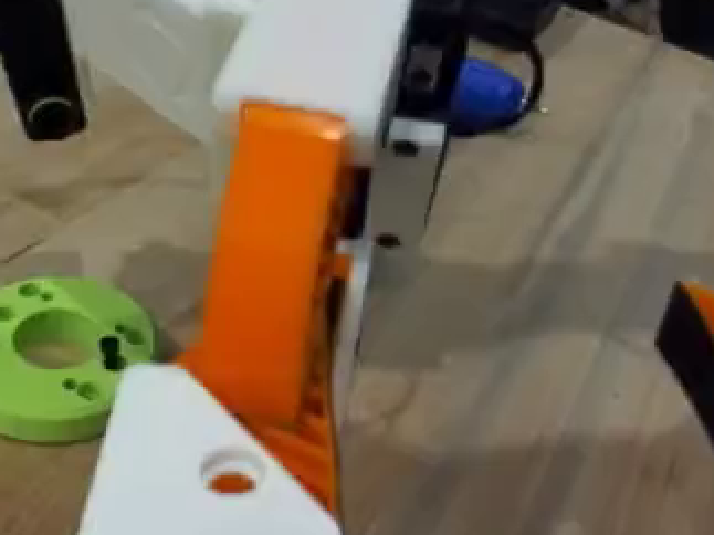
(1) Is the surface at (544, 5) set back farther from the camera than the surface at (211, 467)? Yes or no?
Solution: Yes.
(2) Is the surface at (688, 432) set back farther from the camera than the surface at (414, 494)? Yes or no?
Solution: Yes.
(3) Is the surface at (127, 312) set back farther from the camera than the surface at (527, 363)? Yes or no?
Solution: No.
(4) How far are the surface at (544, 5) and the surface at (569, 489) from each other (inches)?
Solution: About 23.6 inches.
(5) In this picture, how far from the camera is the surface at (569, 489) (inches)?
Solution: 14.8 inches or so.
